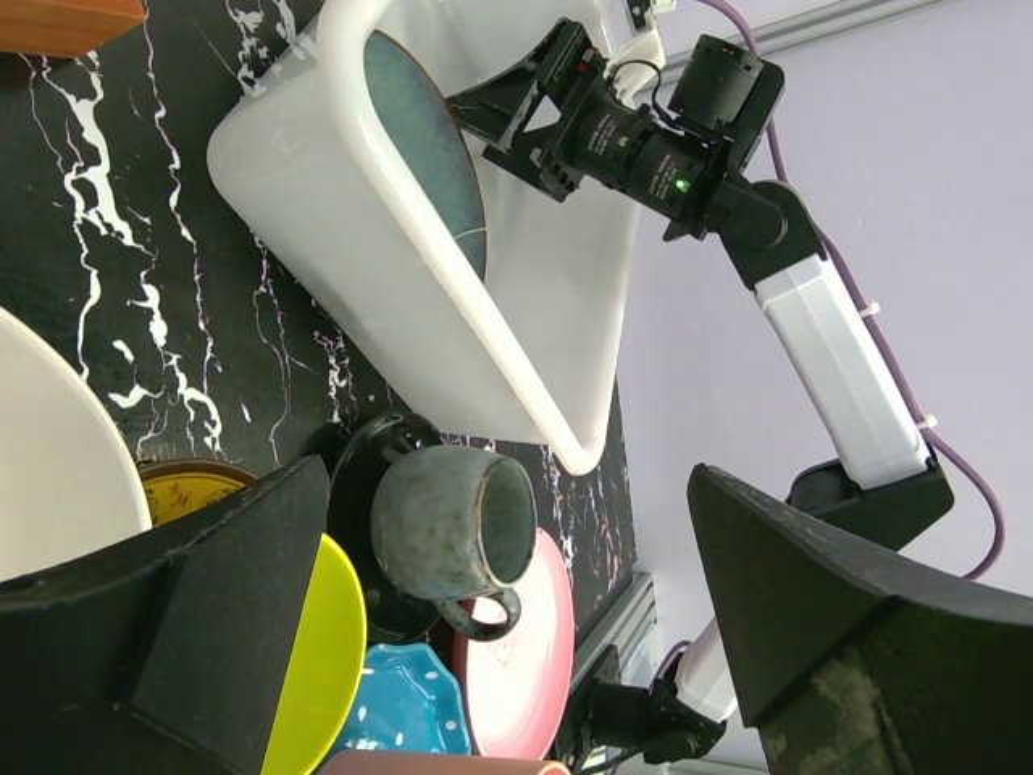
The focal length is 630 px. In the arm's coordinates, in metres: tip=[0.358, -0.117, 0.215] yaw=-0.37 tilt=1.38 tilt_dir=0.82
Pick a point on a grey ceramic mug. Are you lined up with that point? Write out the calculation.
Grey ceramic mug: at (454, 517)
Where the gripper would land if lowered straight down: (42, 506)
Error right in the image ≈ 0.170 m
Error up in the image ≈ 0.008 m
Image right, in the arm's axes = (cos(yaw), sin(yaw)) = (cos(-0.37), sin(-0.37)) = (0.932, -0.362)
Image up, in the arm's axes = (-sin(yaw), cos(yaw)) = (0.362, 0.932)
Move = error right × image right + error up × image up = 0.170 × (0.932, -0.362) + 0.008 × (0.362, 0.932) = (0.161, -0.054) m
New position = tip + move = (0.358, -0.117) + (0.161, -0.054) = (0.519, -0.171) m
Distance to move = √(0.161² + (-0.054)²) = 0.170 m
Lined up (within 0.02 m)? 0.170 ≥ 0.02, so no
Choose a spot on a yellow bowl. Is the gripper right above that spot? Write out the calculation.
Yellow bowl: at (325, 670)
Where the gripper would land if lowered straight down: (42, 506)
Error right in the image ≈ 0.120 m
Error up in the image ≈ -0.069 m
Image right, in the arm's axes = (cos(yaw), sin(yaw)) = (cos(-0.37), sin(-0.37)) = (0.932, -0.362)
Image up, in the arm's axes = (-sin(yaw), cos(yaw)) = (0.362, 0.932)
Move = error right × image right + error up × image up = 0.120 × (0.932, -0.362) + (-0.069) × (0.362, 0.932) = (0.087, -0.108) m
New position = tip + move = (0.358, -0.117) + (0.087, -0.108) = (0.445, -0.225) m
Distance to move = √(0.087² + (-0.108)²) = 0.139 m
Lined up (within 0.02 m)? 0.139 ≥ 0.02, so no
